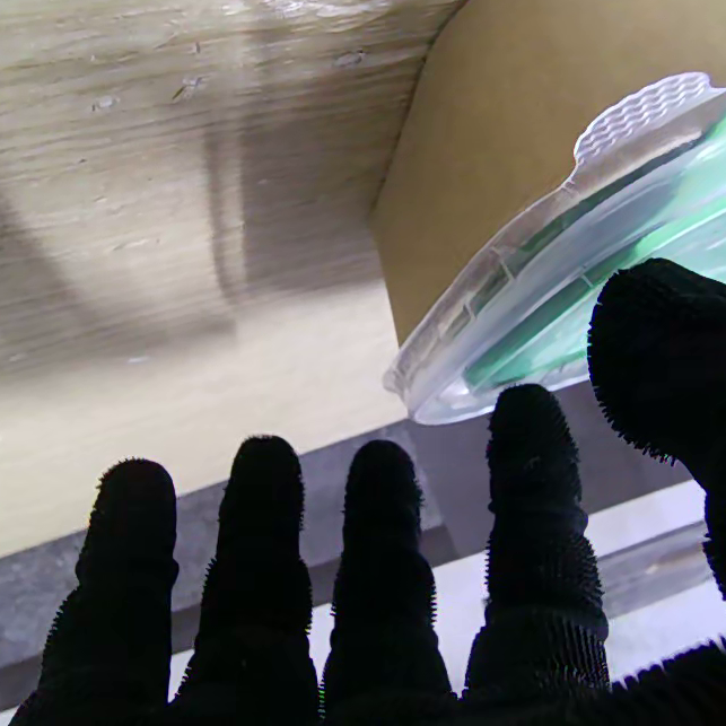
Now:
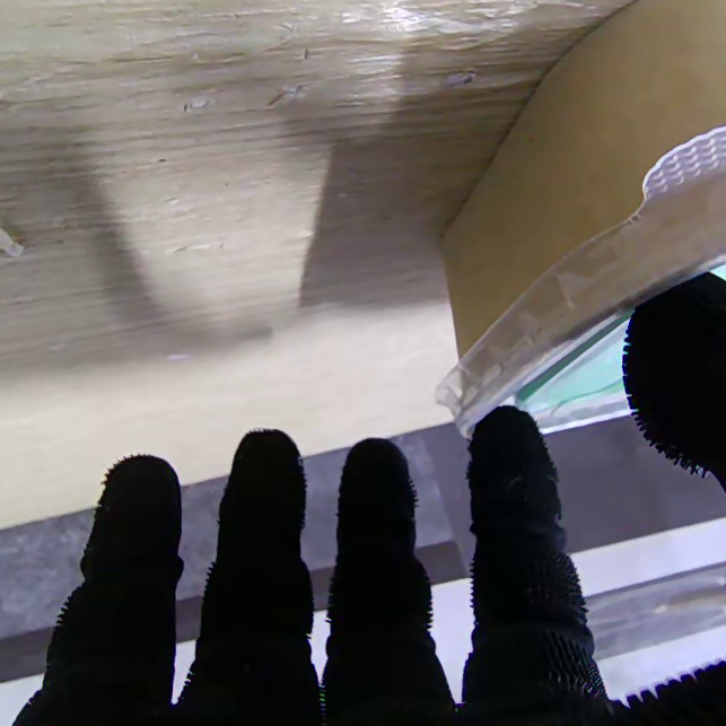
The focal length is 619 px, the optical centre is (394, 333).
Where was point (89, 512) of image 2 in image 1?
[82, 531]
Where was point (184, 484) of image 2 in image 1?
[177, 490]
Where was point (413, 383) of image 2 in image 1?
[382, 371]
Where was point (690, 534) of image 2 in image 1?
[672, 494]
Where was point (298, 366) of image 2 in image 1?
[261, 361]
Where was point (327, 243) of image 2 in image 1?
[260, 231]
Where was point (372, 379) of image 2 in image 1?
[339, 370]
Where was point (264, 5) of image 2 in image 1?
[147, 4]
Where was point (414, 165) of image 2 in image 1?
[327, 146]
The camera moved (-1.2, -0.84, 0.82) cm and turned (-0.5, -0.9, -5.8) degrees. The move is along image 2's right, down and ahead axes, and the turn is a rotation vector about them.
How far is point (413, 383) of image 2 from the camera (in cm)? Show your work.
Match in image 1: (382, 371)
Lens distortion: small
With the camera's turn undone = (382, 371) rotated by (0.5, 0.9, 5.8) degrees = (388, 365)
Parallax in x = 388 - 413 = -25 px
Pixels from centre = 388 - 394 = -6 px
Depth = (focal length * move right - pixels from centre * move ahead) / parallax = (619 * (-1.2) - (-6) * 0.82) / (-25) = (-742.8 - (-4.92)) / (-25) = -737.88 / (-25) = 29.5 cm
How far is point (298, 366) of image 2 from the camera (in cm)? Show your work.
Match in image 1: (261, 361)
Lens distortion: small
With the camera's turn undone = (261, 361) rotated by (0.5, 0.9, 5.8) degrees = (269, 342)
Parallax in x = 269 - 298 = -29 px
Pixels from centre = 269 - 394 = -125 px
Depth = (focal length * move right - pixels from centre * move ahead) / parallax = (619 * (-1.2) - (-125) * 0.82) / (-29) = (-742.8 - (-102.5)) / (-29) = -640.3 / (-29) = 22.1 cm
